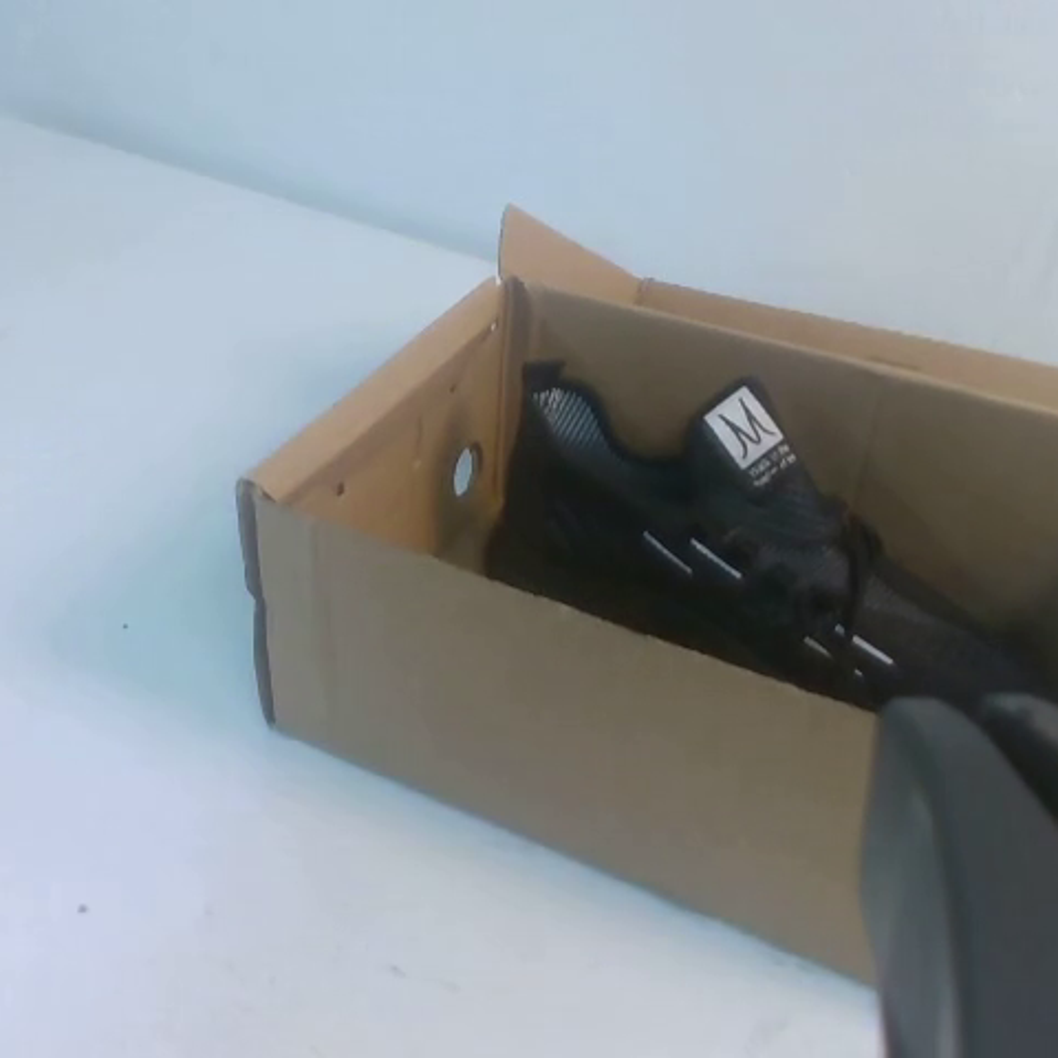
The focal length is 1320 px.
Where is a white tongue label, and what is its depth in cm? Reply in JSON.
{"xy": [754, 441], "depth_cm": 55.7}
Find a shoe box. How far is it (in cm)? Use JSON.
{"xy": [1019, 483], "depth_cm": 55.0}
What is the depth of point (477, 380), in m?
0.63
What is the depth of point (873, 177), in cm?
77.3
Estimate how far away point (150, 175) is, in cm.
105.9
